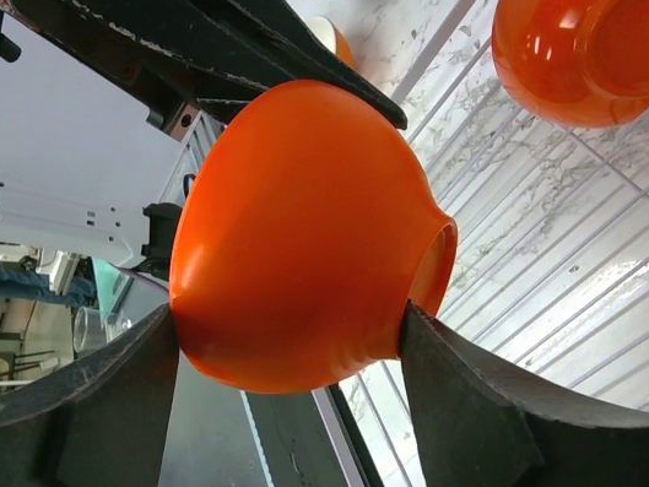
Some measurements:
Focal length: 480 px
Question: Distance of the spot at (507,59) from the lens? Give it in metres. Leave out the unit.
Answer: 0.268

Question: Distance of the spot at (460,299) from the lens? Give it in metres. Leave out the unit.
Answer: 0.382

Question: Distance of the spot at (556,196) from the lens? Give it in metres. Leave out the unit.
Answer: 0.336

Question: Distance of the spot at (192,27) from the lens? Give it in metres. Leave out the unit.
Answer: 0.149

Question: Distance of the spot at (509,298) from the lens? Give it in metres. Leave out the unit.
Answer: 0.352

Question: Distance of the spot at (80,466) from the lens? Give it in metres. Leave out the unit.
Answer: 0.071

